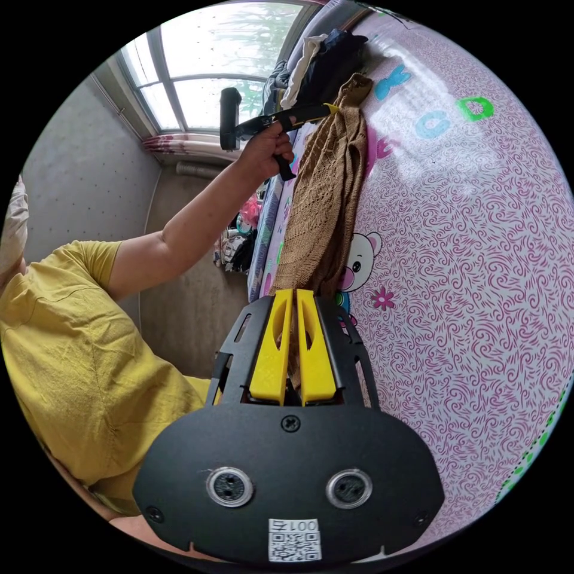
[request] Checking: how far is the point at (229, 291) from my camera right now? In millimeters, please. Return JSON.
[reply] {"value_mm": 3434}
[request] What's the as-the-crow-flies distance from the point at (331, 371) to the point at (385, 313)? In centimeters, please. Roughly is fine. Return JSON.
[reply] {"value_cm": 19}
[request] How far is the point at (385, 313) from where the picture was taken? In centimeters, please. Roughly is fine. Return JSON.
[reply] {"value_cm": 22}
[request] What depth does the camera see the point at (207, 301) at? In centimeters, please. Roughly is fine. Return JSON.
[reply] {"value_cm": 335}
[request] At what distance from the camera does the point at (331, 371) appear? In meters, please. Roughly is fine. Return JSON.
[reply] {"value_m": 0.07}
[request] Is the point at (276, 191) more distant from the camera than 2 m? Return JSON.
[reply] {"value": false}
